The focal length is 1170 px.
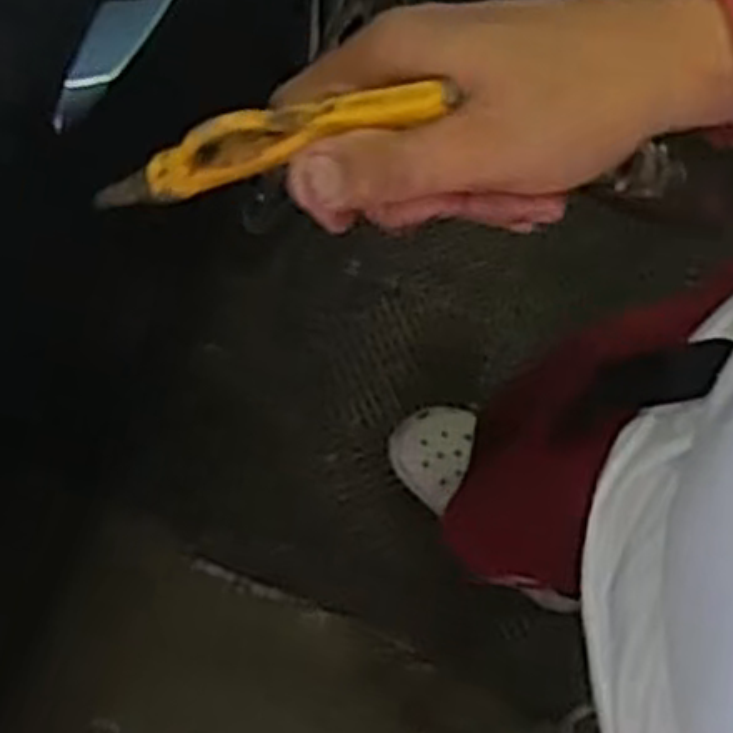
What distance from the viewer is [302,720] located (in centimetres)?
135.0

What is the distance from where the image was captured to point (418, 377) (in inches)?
56.63

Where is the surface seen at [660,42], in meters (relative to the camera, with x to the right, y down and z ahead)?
(0.092, -0.101, 0.360)

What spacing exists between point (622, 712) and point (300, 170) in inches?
11.94

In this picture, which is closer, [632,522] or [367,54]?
[367,54]

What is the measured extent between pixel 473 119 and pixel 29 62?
130.0 cm

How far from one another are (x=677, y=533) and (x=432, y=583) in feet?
3.238

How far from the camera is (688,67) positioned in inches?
14.27

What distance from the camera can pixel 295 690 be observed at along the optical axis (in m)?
1.359

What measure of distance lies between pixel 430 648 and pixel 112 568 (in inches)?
14.72

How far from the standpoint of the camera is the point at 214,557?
1391 mm

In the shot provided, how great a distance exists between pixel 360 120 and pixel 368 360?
1.072 m

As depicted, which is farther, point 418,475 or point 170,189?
point 418,475

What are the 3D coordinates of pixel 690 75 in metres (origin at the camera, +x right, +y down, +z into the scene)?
(0.102, -0.091, 0.364)

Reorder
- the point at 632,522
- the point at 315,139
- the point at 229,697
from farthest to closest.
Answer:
1. the point at 229,697
2. the point at 632,522
3. the point at 315,139

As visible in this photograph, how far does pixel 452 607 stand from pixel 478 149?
1111 millimetres

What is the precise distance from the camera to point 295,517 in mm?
1410

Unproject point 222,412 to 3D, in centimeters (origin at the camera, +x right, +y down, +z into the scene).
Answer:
(-17.3, 5.3, 140.9)

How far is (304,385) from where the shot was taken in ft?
4.664

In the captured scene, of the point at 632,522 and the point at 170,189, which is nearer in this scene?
the point at 170,189

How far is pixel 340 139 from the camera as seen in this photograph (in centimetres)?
35.1

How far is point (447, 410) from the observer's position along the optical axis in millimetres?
1407

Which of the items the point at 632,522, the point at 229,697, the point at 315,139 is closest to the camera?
the point at 315,139
